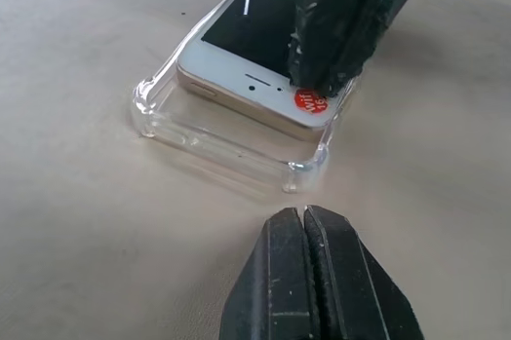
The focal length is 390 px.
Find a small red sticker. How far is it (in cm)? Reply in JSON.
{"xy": [312, 101], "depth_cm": 11.8}
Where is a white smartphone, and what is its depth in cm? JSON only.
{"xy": [248, 60], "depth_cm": 12.2}
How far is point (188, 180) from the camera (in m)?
0.115
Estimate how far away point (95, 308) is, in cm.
8.6
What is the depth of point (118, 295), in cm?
8.8
